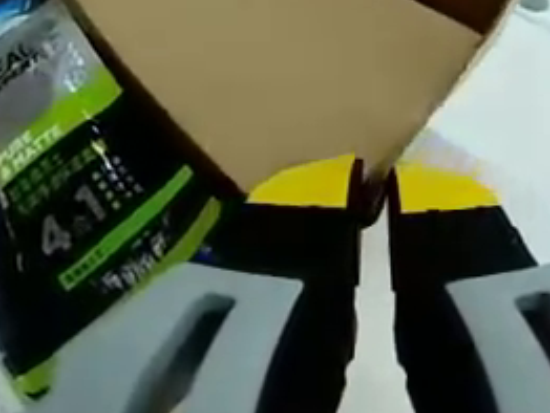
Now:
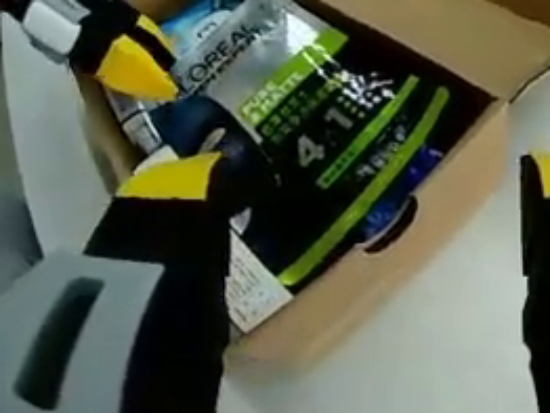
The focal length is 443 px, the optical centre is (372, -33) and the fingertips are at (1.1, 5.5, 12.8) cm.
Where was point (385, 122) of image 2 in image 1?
[143, 223]
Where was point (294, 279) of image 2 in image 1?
[31, 388]
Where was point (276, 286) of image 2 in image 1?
[8, 394]
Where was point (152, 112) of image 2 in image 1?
out of view
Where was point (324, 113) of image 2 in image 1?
[75, 190]
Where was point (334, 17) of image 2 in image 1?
[112, 60]
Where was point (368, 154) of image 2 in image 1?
[118, 260]
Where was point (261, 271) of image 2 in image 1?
out of view
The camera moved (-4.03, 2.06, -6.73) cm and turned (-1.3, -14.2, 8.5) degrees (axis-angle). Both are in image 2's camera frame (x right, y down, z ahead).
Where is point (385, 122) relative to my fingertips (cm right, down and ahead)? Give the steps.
Match in image 1: (143, 223)
Lens distortion: too large to triangulate
Depth by eye ≈ 20.3 cm
Right of the camera ≈ 0.6 cm
Down from the camera ≈ 7.4 cm
Offset = (right, down, depth) - fingertips = (0.6, 7.4, 20.3) - (1.1, 5.5, 12.8) = (-0.5, 1.9, 7.5) cm
Is that point where the fingertips would close? no
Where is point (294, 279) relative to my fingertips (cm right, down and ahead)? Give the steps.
Match in image 1: (31, 388)
Lens distortion: too large to triangulate
Depth by eye ≈ 14.9 cm
Right of the camera ≈ -3.2 cm
Down from the camera ≈ 13.1 cm
Offset = (right, down, depth) - fingertips = (-3.2, 13.1, 14.9) - (1.1, 5.5, 12.8) = (-4.3, 7.6, 2.1) cm
Is that point where the fingertips would close? no
